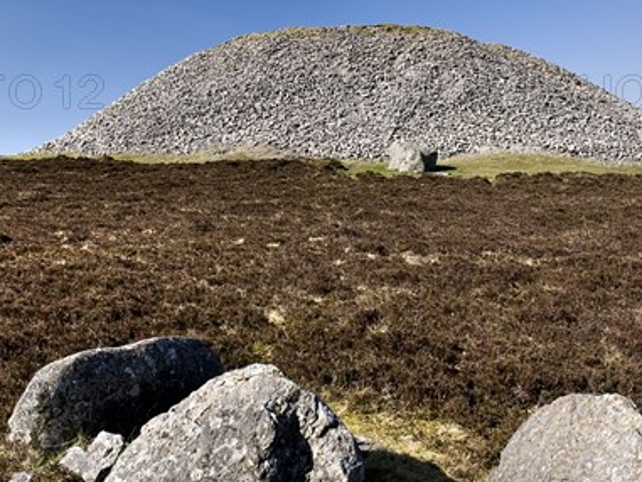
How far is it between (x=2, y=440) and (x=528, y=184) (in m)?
43.9

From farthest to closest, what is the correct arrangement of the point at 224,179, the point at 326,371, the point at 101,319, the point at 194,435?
the point at 224,179 → the point at 101,319 → the point at 326,371 → the point at 194,435

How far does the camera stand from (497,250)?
25.5m

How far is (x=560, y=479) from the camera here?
7921 millimetres

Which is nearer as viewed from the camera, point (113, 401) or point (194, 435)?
point (194, 435)

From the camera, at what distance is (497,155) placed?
217 ft

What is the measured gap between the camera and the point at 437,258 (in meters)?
23.8

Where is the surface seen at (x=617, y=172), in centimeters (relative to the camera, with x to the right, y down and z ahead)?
(2724, -631, 5727)

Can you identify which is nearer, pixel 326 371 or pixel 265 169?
pixel 326 371

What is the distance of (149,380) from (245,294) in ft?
28.1

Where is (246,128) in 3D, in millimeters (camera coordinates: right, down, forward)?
(-8587, -13132, 77362)

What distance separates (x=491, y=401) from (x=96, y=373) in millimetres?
6831

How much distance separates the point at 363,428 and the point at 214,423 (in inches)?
143

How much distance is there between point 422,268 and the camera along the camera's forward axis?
21.7 metres

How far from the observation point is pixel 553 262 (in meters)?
23.2

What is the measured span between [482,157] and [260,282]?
50.5 metres

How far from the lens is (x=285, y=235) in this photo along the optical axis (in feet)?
91.8

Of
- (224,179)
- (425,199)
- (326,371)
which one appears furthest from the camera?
(224,179)

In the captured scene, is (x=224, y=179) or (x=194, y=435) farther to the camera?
(x=224, y=179)

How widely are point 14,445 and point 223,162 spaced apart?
51073 mm

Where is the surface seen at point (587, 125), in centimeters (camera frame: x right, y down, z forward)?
(3300, -1434, 7785)

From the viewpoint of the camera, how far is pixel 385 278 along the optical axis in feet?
67.2

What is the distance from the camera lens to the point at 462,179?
50721 mm
